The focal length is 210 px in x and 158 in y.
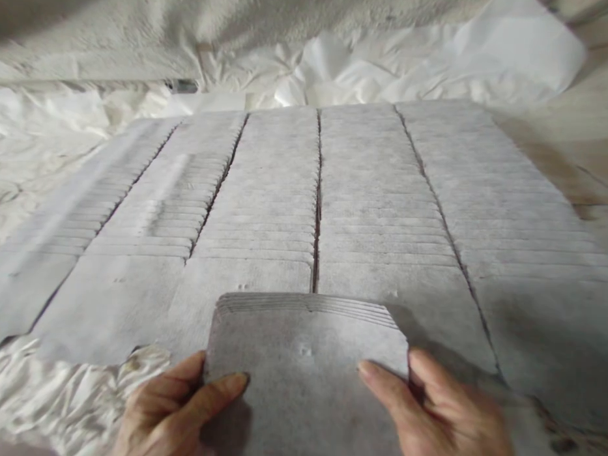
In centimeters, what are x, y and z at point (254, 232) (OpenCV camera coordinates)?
(-6.9, 0.8, 28.4)

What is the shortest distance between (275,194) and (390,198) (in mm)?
170

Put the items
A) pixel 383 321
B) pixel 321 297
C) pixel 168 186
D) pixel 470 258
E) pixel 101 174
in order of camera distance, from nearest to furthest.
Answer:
1. pixel 383 321
2. pixel 321 297
3. pixel 470 258
4. pixel 168 186
5. pixel 101 174

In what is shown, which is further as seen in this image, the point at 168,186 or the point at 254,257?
the point at 168,186

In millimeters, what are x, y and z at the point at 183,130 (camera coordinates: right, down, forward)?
(-274, -293, 456)

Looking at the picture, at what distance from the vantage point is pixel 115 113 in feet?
1.86

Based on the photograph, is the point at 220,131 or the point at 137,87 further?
the point at 137,87

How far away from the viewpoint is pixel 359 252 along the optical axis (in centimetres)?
26.2

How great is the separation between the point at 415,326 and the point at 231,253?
0.754 feet

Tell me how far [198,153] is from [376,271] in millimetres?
415

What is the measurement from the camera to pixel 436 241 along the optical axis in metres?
0.27

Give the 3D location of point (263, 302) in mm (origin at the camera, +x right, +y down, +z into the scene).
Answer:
(-38, 91, 191)

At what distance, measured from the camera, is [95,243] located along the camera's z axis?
0.938ft

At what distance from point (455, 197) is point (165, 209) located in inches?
16.78

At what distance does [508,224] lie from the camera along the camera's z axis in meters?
0.27

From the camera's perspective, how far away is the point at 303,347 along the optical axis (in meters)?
0.18

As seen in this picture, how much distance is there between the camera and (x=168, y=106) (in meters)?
0.54

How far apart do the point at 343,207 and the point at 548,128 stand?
1.643 feet

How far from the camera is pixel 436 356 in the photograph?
20.4 cm

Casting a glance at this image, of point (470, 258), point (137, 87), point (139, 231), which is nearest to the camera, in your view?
point (470, 258)

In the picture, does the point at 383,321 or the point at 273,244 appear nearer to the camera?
the point at 383,321

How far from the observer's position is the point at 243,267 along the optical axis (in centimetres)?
25.6

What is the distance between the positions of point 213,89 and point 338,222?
0.60 meters
